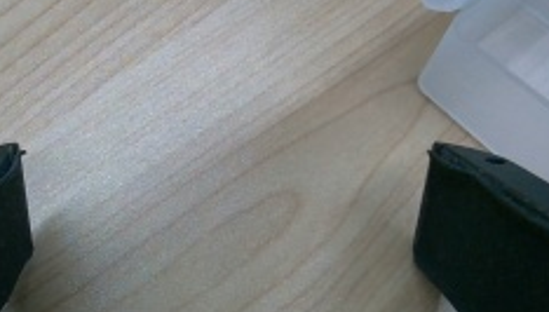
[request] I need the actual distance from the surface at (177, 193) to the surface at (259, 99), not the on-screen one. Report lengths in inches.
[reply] Roughly 1.2 inches.
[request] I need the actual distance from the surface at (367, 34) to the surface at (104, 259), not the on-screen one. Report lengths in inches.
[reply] Roughly 3.3 inches.
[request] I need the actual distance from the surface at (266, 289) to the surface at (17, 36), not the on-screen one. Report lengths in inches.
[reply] Roughly 3.3 inches.
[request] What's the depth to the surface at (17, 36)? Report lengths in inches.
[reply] Roughly 4.6 inches.
